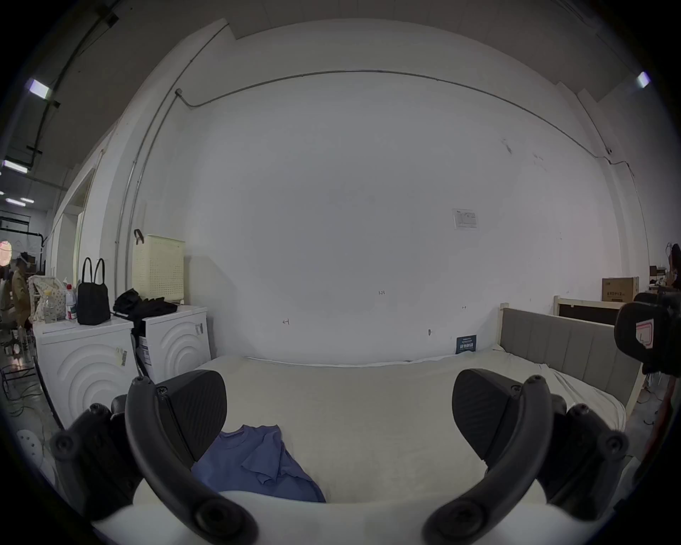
- I need the actual distance from the spot at (196, 335) to the spot at (326, 428), not the on-screen one.
- 1.06 meters
- Please tell me the depth of the spot at (326, 428) as seen from the camera.
- 0.58 meters
- Give the depth of the spot at (303, 274) relative to the camera.
- 1.33 meters
- What depth would a depth sensor at the camera report for the spot at (196, 335)?
- 1.09 meters
- Work out how far the spot at (481, 141) is from the camera's viewpoint.
- 1.31 meters
